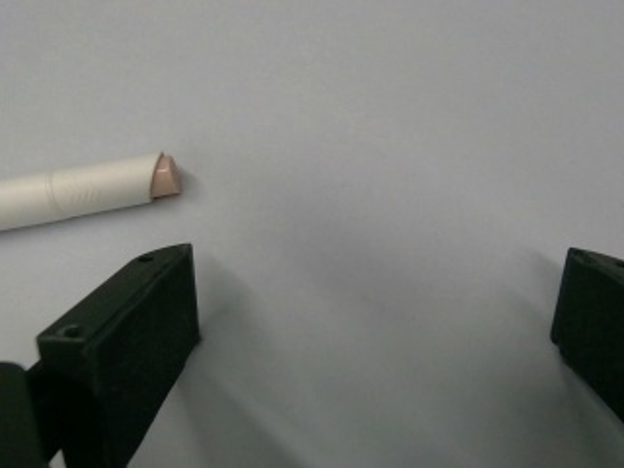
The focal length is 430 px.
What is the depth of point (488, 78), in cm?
13.9
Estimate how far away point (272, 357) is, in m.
0.10
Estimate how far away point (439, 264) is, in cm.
10.9
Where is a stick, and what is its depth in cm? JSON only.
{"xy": [38, 199], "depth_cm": 10.4}
